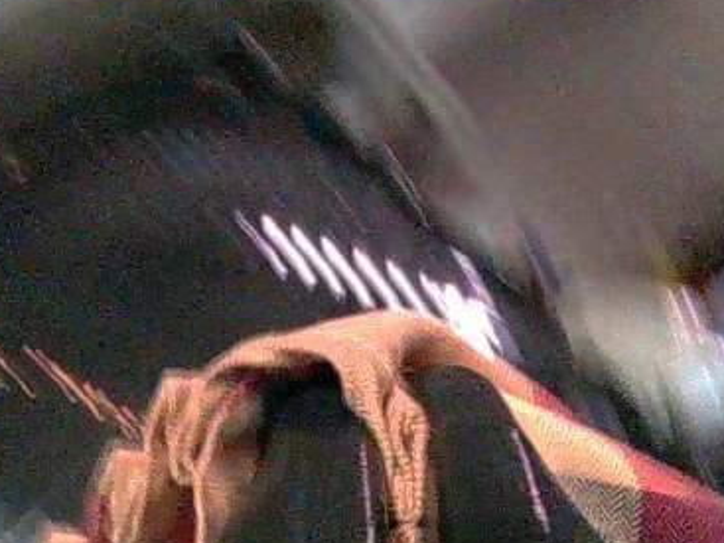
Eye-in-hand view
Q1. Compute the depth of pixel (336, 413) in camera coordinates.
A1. About 8.0 cm.

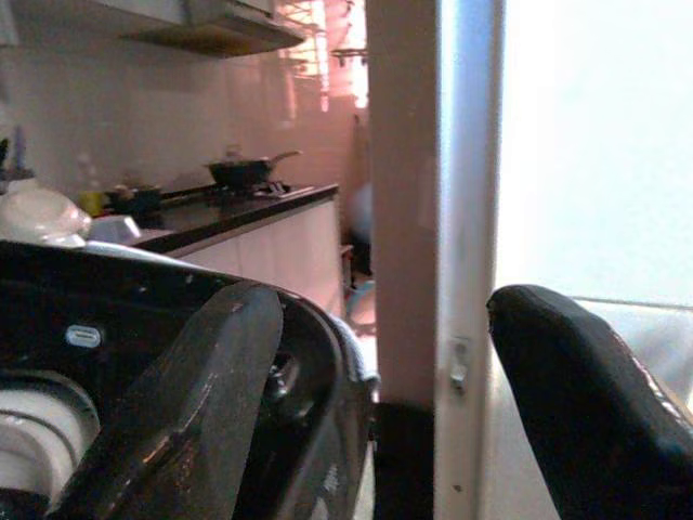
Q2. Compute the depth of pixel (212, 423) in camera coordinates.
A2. About 6.5 cm.

